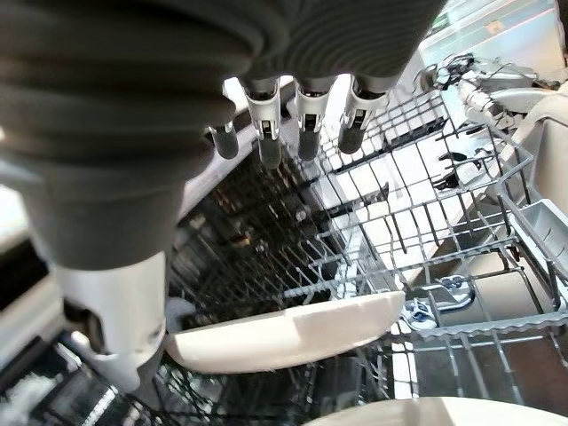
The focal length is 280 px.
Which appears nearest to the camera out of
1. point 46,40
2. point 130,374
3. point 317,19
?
point 46,40

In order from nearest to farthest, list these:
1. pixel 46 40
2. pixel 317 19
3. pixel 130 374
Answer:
pixel 46 40 < pixel 317 19 < pixel 130 374

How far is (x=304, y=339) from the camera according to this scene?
0.582ft

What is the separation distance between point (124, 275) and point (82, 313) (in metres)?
0.016

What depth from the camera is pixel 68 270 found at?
6.3cm

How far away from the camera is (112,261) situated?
0.210 feet

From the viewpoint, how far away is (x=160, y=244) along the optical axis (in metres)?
0.069

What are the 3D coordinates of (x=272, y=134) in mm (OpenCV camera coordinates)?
(1, -55, 166)

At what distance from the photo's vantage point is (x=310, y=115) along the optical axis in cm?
15.4

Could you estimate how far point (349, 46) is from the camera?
7.0 centimetres

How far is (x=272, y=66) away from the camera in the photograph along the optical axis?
75 millimetres

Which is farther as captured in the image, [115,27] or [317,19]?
[317,19]

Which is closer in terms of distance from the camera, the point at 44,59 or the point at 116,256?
the point at 44,59

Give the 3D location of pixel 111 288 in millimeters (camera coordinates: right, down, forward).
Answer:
(-39, 15, 69)

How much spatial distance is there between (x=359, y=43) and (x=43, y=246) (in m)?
0.087

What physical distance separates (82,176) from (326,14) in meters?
0.059

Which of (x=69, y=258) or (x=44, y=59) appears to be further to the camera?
(x=69, y=258)

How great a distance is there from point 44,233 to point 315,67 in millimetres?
77

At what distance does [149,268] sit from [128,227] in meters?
0.014

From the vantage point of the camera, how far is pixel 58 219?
0.181 ft

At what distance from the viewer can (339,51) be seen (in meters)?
0.072

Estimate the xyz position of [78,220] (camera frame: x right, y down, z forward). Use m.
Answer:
(-0.038, -0.001, 0.056)
